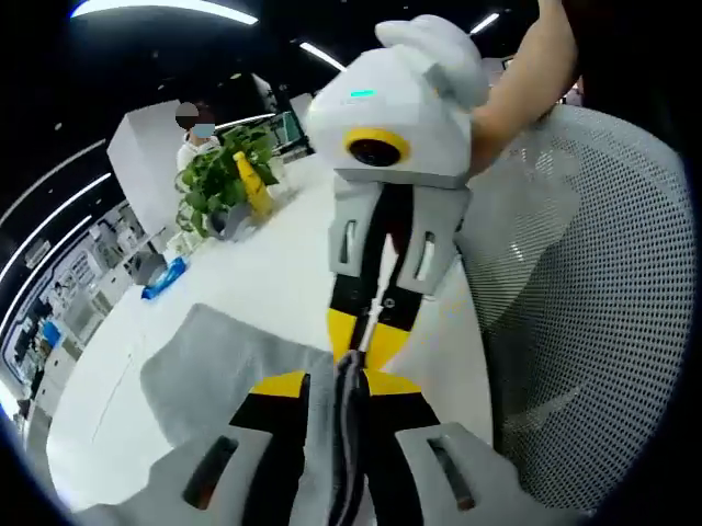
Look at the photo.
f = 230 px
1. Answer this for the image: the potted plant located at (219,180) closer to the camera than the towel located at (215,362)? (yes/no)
no
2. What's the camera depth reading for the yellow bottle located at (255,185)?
59.5 cm
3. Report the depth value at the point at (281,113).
163.7 cm
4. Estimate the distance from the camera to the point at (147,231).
269.1 cm
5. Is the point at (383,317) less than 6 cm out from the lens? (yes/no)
no
